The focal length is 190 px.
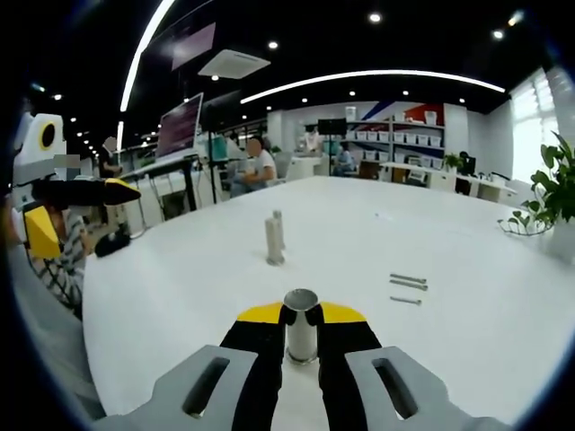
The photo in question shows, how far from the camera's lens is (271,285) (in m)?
0.219

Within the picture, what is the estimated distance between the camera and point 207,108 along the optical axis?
5.211 feet

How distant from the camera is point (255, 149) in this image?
82.57 inches

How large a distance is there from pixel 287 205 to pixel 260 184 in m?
1.716

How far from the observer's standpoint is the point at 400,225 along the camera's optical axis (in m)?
0.379

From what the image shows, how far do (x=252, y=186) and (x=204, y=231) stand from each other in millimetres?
1860

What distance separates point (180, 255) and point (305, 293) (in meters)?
0.271

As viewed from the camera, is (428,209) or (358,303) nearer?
(358,303)

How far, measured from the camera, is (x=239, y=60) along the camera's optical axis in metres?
2.077

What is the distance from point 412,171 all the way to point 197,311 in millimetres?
4714

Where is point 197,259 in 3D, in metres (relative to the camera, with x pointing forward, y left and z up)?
(0.271, 0.160, -0.066)

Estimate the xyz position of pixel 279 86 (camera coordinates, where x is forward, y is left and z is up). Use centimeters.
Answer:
(384.1, 42.4, 324.9)

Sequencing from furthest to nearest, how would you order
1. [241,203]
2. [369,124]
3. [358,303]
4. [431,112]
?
[369,124] > [431,112] > [241,203] > [358,303]

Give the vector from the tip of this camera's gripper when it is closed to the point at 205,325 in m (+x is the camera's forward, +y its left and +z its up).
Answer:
(0.027, 0.096, -0.045)

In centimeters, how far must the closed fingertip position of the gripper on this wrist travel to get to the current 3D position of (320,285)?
9.7

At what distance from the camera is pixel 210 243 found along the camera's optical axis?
325 millimetres

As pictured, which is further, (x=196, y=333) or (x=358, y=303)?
(x=358, y=303)

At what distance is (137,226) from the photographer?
145.1cm

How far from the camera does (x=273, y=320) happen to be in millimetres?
82

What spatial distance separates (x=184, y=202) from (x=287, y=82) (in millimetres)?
3725

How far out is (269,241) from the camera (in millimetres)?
254

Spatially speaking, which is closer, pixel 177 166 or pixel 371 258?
pixel 371 258

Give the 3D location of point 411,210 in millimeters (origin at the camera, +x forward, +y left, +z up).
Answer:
(478, -327, 24)

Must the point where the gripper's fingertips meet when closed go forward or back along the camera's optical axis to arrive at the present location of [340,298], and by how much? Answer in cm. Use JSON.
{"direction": "forward", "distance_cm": 6.9}

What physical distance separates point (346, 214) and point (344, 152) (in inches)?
162.67

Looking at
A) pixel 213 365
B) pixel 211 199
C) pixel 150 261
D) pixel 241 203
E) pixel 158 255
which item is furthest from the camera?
pixel 211 199

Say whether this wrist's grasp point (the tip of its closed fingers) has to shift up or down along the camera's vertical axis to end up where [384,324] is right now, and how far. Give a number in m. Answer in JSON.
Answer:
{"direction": "down", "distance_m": 0.041}
